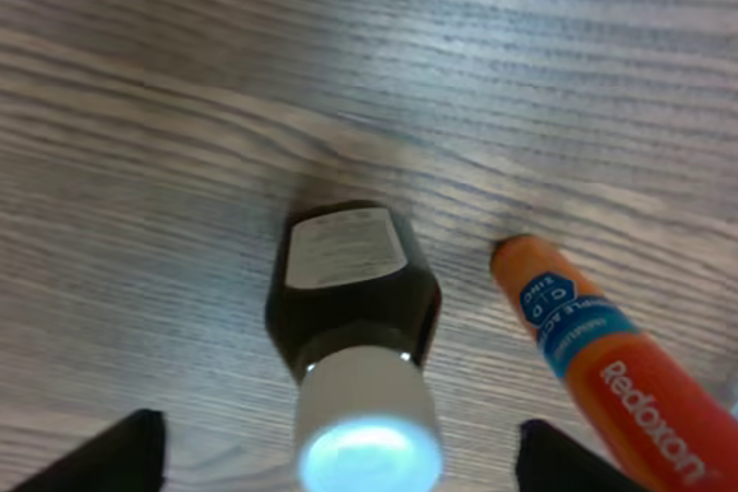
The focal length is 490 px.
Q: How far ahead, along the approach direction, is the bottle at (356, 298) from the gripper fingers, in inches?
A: 1.4 in or so.
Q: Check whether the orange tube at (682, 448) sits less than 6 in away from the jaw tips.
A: yes
